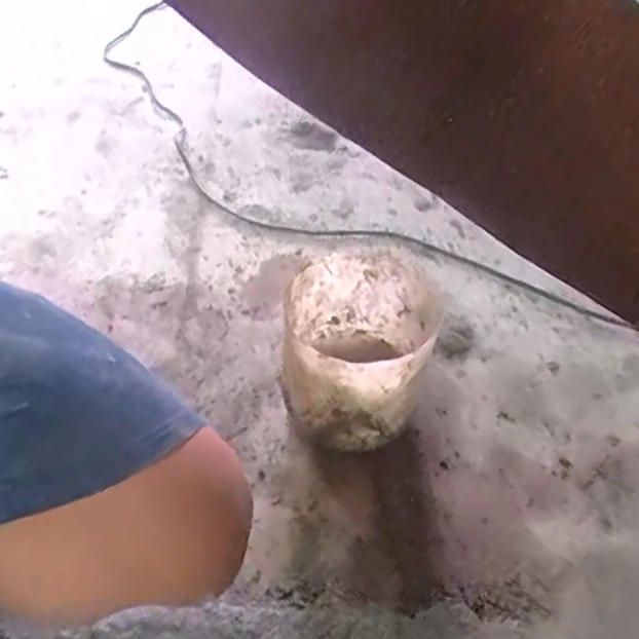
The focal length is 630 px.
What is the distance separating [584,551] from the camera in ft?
2.001

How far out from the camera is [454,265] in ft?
2.912

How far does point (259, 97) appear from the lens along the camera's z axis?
122.6 cm

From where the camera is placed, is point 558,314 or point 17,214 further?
point 17,214

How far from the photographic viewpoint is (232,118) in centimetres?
115.6

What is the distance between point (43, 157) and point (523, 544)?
92.3cm

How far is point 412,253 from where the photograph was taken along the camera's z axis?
92.0 centimetres

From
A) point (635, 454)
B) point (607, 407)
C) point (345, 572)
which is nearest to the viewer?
point (345, 572)

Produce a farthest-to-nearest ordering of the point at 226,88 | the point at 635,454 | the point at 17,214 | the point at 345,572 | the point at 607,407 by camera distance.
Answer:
the point at 226,88 > the point at 17,214 > the point at 607,407 > the point at 635,454 > the point at 345,572

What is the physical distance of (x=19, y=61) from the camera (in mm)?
1322

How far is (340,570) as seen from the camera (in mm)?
594

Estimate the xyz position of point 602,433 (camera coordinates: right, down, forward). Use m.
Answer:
(0.318, 0.128, 0.705)

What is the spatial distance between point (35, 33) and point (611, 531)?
1433 mm

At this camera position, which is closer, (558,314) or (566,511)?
(566,511)

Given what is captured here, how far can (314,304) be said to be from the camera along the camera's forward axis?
698mm

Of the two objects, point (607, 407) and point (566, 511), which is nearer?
point (566, 511)

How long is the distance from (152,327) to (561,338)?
52.9cm

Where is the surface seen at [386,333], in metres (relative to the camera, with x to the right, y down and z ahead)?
(0.078, 0.016, 0.726)

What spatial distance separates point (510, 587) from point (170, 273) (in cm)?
57.1

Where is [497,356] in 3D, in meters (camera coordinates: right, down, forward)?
(0.229, 0.048, 0.805)

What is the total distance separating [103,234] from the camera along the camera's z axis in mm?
913

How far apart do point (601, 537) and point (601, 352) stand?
26.8 centimetres

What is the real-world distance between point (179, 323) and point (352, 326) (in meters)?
0.230
